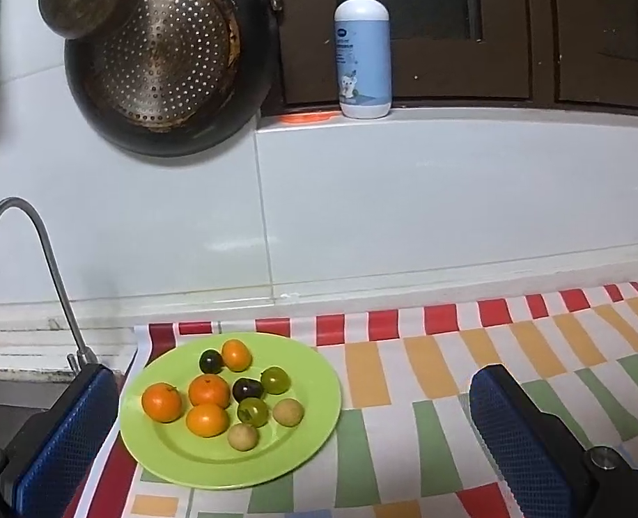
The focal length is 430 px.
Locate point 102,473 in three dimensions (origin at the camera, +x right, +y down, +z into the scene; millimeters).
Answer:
(-196, 200, 323)

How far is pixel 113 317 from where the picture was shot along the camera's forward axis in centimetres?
49.8

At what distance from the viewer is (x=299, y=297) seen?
516 mm

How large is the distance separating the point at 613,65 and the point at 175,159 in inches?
25.02

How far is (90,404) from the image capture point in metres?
0.09

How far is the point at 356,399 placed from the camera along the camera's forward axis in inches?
16.28

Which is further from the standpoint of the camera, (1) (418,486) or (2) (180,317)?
(2) (180,317)

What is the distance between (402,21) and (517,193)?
0.26 metres

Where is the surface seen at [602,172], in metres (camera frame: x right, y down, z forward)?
(0.391, -0.115, 0.487)

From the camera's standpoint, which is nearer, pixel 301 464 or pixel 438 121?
pixel 301 464

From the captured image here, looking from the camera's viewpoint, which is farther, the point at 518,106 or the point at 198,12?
the point at 518,106

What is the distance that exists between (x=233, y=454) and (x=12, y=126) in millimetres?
440

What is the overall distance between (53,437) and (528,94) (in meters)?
0.61

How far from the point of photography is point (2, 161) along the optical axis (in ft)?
1.34

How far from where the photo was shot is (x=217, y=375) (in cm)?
40.5

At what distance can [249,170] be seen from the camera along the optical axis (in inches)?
17.73

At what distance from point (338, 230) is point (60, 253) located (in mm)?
349

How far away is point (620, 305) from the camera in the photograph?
50.0cm

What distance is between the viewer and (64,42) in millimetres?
362

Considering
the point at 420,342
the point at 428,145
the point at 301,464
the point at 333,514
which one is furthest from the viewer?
the point at 420,342

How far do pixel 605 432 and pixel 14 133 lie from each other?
0.71 m

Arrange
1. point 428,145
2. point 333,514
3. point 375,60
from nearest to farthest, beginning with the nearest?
point 333,514 < point 375,60 < point 428,145

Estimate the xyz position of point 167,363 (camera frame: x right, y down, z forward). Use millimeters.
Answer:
(-168, 117, 448)
